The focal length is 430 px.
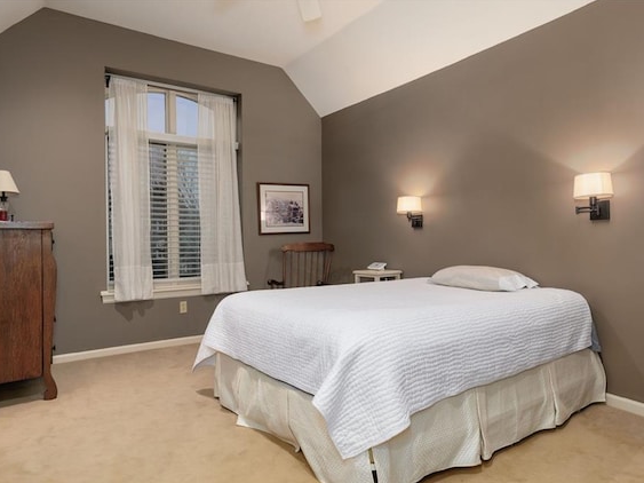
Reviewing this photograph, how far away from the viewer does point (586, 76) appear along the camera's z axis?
9.18 ft

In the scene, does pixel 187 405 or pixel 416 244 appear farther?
pixel 416 244

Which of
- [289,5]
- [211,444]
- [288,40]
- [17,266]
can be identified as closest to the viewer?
[211,444]

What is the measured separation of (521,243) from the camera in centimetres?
316

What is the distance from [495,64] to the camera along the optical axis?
3316 millimetres

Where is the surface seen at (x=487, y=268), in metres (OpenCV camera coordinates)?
(1.11, 0.18, 2.92)

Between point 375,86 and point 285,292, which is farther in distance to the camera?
point 375,86

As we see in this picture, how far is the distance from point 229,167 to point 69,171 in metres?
1.49

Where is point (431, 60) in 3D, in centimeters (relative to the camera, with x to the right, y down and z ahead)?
(93, -155, 371)

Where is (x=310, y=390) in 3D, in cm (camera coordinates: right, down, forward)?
(-5, 64, 185)

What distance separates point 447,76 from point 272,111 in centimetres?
194

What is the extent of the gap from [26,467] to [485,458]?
2063mm

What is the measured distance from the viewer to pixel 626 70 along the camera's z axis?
103 inches

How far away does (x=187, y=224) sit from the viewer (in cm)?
437

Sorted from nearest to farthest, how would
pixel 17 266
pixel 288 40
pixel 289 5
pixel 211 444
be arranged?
pixel 211 444, pixel 17 266, pixel 289 5, pixel 288 40

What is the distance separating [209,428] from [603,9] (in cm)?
338

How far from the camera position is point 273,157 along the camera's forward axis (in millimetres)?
4783

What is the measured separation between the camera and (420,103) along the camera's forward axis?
3925mm

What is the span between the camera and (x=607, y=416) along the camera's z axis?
2533mm

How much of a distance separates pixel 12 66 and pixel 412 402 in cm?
385

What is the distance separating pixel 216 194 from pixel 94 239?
4.10ft

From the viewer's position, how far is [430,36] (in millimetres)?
3526

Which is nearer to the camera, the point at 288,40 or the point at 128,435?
the point at 128,435
